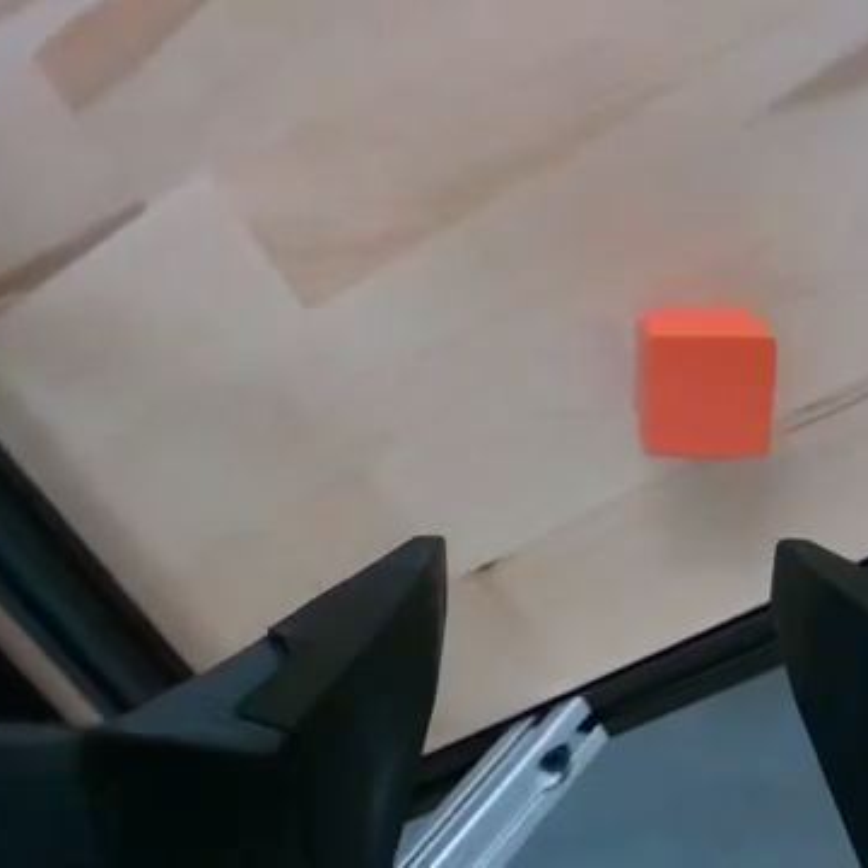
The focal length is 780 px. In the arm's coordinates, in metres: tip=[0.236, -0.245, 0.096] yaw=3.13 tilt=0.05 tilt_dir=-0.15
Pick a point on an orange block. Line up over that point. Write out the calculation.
Orange block: pixel (705, 348)
Where the gripper would land: (611, 377)
Gap right in the image ≈ 0.020 m
Gap up in the image ≈ 0.014 m
Image right, in the arm's axes = (cos(yaw), sin(yaw)) = (cos(3.13), sin(3.13)) = (-1.000, 0.012)
Image up, in the arm's axes = (-sin(yaw), cos(yaw)) = (-0.012, -1.000)
Move = gap right · image right + gap up · image up = 0.020 · (-1.000, 0.012) + 0.014 · (-0.012, -1.000) = (-0.020, -0.014) m
New position = tip + move = (0.236, -0.245) + (-0.020, -0.014) = (0.216, -0.259) m
Length of the move = √((-0.020)² + (-0.014)²) = 0.024 m
Lined up before the move (within 0.02 m)? 0.024 ≥ 0.02, so no
